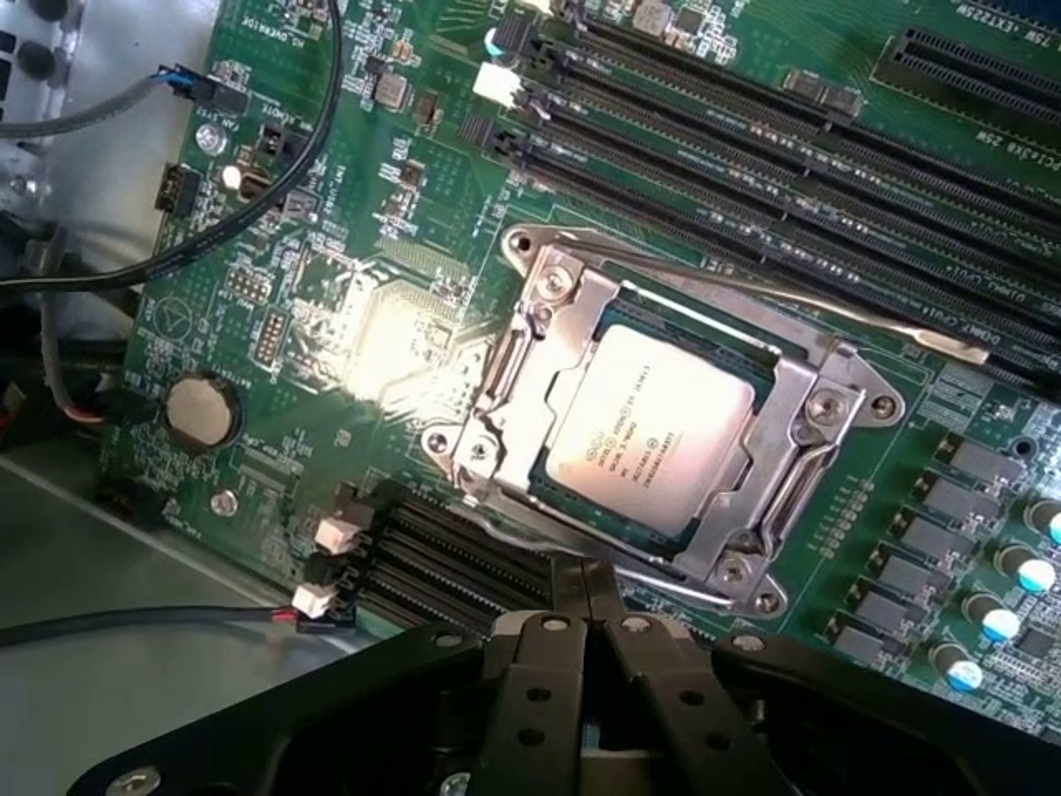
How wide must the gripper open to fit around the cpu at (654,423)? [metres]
0.039 metres.

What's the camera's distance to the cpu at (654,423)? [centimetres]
15.5 centimetres.

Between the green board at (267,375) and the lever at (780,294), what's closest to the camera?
The lever.

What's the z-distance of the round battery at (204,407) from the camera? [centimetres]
18.1 centimetres.

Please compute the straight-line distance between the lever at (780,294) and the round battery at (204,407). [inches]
6.0 inches.

